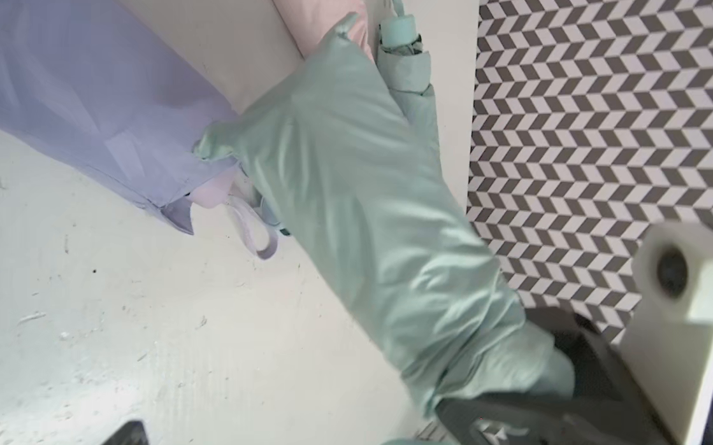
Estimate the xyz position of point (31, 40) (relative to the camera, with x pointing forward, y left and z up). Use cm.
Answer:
(15.2, 12.5, 6.6)

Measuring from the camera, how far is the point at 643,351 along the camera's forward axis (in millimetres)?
199

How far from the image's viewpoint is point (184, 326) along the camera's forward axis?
0.900ft

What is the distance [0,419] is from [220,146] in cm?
16.0

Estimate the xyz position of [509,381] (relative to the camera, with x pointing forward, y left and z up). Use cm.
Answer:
(17.0, -5.7, -5.5)

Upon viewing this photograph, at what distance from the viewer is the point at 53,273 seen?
0.20m

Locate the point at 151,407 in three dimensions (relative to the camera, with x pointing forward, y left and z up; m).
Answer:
(0.261, 0.125, -0.105)

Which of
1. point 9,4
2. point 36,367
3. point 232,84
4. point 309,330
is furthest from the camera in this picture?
point 309,330

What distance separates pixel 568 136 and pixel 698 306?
58.6 centimetres

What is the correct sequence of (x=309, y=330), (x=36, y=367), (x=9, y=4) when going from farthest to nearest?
1. (x=309, y=330)
2. (x=36, y=367)
3. (x=9, y=4)

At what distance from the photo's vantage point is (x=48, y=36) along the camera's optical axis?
15.7 cm

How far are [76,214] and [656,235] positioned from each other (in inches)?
10.41

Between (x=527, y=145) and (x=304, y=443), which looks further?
(x=527, y=145)

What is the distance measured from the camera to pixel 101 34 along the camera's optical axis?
0.17m

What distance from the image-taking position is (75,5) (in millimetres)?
165

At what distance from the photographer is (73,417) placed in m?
0.22

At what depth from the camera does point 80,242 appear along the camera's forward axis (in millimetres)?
212

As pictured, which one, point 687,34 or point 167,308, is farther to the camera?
point 687,34

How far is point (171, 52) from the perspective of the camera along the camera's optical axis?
0.685 ft

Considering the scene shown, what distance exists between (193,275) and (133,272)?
0.138 ft

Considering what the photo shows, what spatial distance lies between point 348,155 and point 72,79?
0.12 metres

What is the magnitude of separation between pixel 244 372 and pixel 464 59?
0.51 m

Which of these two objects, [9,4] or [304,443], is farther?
[304,443]
